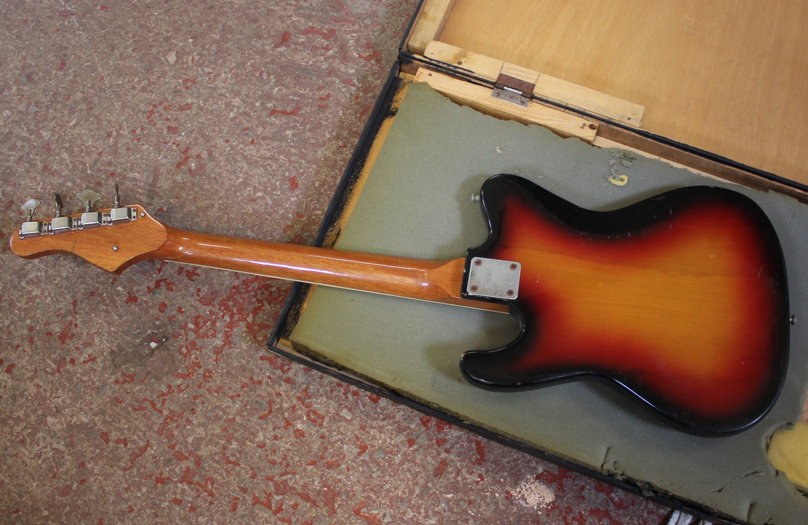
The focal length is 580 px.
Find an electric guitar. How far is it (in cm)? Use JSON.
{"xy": [560, 288], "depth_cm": 74.6}
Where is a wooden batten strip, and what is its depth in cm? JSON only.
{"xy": [540, 81], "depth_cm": 90.2}
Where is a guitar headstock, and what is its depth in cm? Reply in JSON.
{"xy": [90, 233], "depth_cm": 76.4}
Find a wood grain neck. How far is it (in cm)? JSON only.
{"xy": [324, 265], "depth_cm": 77.2}
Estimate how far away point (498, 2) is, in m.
0.975
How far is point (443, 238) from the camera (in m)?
0.850
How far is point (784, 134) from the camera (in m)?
0.911
